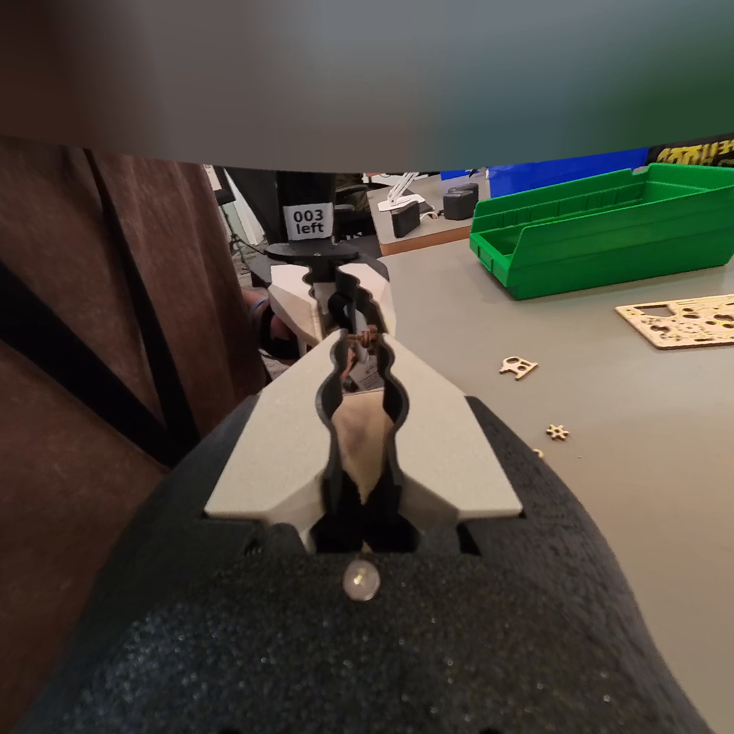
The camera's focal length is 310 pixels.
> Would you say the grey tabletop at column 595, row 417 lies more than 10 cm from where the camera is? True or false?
True.
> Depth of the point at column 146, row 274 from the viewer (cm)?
16.2 cm.
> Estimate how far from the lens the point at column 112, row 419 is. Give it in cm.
13.8 cm.
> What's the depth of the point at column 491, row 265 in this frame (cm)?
46.5 cm.
